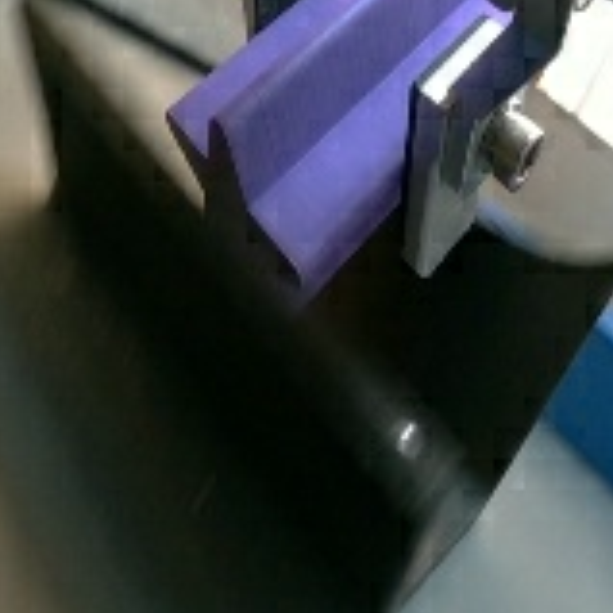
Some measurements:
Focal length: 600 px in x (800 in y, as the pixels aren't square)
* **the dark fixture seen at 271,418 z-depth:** 4.5 in
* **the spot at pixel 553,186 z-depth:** 22.7 in
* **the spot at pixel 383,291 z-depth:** 7.5 in
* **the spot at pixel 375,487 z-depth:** 3.9 in
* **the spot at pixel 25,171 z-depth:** 6.4 in
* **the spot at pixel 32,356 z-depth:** 4.5 in
